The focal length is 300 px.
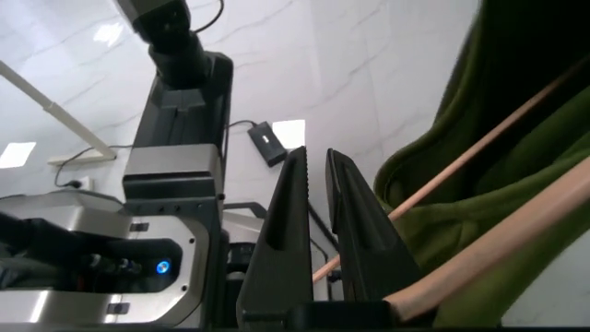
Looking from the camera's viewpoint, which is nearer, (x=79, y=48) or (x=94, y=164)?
(x=94, y=164)

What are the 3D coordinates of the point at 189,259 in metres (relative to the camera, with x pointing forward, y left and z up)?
(0.393, 0.138, -0.124)

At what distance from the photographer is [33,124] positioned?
1652 mm

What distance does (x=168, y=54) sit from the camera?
474mm

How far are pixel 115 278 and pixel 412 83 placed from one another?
1409mm

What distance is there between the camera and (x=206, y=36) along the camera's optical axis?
5.981ft

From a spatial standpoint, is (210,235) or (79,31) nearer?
(210,235)

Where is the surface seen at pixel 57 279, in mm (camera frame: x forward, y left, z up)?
(348, 279, -135)

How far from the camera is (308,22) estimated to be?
1.772 metres

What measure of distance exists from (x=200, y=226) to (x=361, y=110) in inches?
43.53

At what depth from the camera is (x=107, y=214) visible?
0.418 m

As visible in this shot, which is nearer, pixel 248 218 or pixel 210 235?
pixel 210 235

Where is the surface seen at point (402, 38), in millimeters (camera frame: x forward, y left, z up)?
(1594, -577, 680)

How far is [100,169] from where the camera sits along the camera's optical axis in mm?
1418

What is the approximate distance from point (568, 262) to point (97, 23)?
287.7 centimetres

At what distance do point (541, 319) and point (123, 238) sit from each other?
1124 millimetres

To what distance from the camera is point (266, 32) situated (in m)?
1.776

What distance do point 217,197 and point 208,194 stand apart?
0.014 meters

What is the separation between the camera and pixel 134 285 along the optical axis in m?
0.392

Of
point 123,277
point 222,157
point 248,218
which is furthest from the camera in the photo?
point 248,218

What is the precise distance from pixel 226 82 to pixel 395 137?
3.012 ft

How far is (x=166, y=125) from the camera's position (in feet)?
1.650

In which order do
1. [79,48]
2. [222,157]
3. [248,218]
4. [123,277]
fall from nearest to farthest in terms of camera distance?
[123,277]
[222,157]
[248,218]
[79,48]
